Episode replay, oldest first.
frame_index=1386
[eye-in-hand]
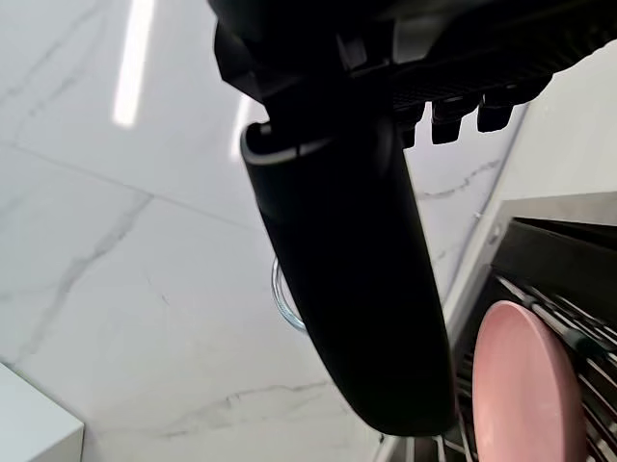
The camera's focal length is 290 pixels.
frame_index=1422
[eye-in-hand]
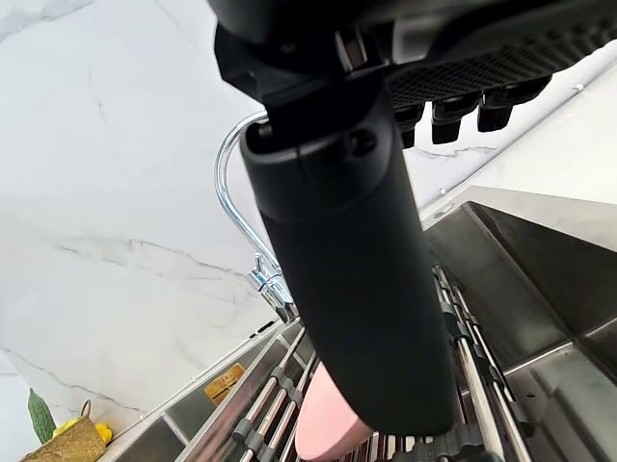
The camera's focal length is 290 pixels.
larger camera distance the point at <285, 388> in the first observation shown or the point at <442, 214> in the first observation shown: point at <285, 388> in the first observation shown
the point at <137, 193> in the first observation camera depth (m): 0.54
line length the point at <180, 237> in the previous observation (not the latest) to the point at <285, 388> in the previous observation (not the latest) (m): 0.36
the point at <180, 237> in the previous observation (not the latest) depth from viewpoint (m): 0.55
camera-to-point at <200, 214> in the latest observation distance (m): 0.53
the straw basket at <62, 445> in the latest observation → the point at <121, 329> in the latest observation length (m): 0.19
